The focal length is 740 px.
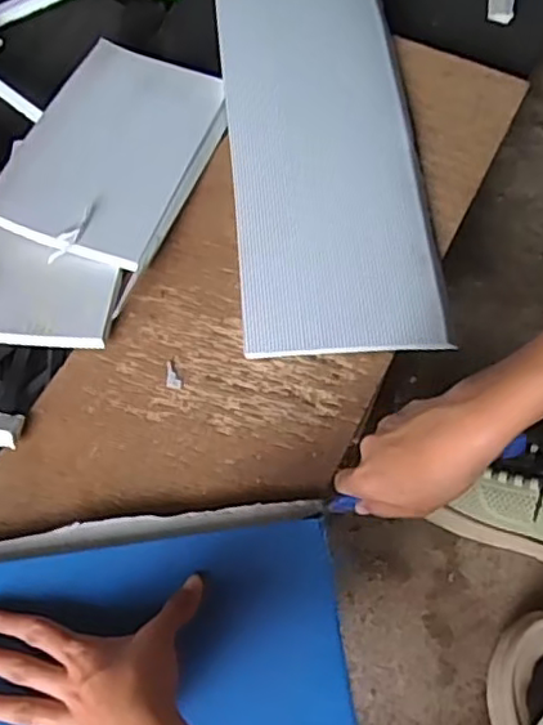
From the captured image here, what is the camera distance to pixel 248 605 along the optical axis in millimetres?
483

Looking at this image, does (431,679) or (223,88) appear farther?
(223,88)

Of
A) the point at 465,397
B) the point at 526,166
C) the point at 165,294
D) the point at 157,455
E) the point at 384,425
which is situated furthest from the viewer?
the point at 526,166

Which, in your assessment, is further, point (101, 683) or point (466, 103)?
point (466, 103)

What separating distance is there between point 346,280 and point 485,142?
199 mm

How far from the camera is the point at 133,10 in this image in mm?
753

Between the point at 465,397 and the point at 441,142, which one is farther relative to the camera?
the point at 441,142

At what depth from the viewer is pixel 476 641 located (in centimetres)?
57.7

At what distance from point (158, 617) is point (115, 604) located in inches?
1.75

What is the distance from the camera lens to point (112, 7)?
0.744m

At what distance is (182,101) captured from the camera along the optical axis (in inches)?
26.88

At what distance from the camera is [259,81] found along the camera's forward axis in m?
0.679

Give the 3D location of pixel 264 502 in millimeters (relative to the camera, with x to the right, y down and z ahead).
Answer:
(-5, 99, 525)

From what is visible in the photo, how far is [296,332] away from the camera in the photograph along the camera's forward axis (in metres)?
0.579

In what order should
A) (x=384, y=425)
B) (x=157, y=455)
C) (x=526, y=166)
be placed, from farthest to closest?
(x=526, y=166) > (x=157, y=455) > (x=384, y=425)

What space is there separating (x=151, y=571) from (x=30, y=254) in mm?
276

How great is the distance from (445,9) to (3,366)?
571mm

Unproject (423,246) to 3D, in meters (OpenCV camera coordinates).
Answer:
(0.127, -0.097, 0.616)

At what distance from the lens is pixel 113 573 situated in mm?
495

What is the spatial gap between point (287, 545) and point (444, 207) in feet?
1.057

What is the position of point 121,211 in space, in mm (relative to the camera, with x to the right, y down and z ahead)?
(-129, -130, 641)

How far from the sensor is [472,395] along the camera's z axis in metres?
0.396

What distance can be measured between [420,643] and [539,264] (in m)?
0.378
